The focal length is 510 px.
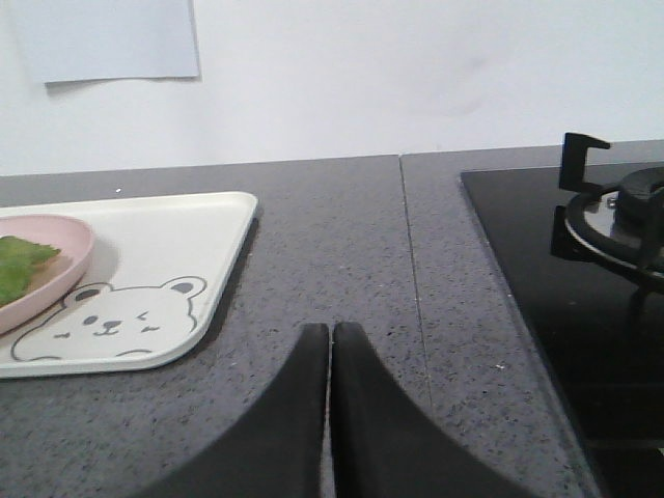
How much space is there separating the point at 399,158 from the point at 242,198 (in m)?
0.229

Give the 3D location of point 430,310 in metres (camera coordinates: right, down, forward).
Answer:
(0.066, 0.054, 0.346)

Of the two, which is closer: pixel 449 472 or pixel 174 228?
pixel 449 472

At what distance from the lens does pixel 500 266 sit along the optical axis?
39.3cm

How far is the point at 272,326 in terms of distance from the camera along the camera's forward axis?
343mm

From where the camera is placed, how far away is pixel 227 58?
0.642 m

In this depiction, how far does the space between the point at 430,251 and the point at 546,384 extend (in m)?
0.166

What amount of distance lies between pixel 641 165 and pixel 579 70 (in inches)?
5.50

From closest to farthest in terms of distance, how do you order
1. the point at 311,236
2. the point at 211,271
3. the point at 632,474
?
the point at 632,474 → the point at 211,271 → the point at 311,236

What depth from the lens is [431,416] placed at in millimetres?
260

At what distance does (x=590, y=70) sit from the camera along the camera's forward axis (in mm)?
619

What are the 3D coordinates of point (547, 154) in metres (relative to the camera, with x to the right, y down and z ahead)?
(0.262, -0.092, 0.633)

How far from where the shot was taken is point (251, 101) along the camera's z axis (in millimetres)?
663

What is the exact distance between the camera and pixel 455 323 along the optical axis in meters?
0.331

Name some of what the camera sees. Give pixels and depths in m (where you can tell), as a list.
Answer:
- black gas hob [561,300]
- tray [196,222]: 0.507 m
- pan support [612,218]: 0.422 m

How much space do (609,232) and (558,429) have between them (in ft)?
0.680

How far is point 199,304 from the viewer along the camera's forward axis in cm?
36.9

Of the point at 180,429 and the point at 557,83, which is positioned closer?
the point at 180,429
